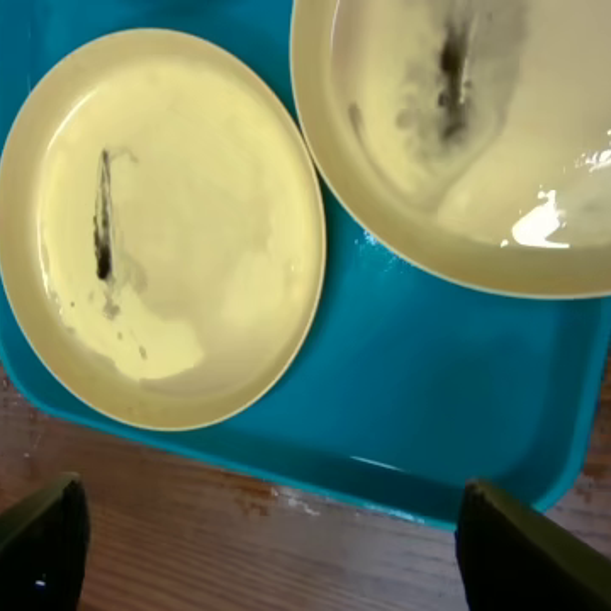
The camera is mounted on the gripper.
### So in this shot, is the pale plate at x=167, y=338 right or left of the turquoise tray at x=435, y=392?
left

### Would a 10 cm advance of the gripper push its fingertips past the spot where they're even with the pale plate at x=167, y=338?
no

### Suppose the gripper extends 20 cm forward. Do the fingertips end up beyond the point level with the turquoise tray at x=435, y=392?
yes

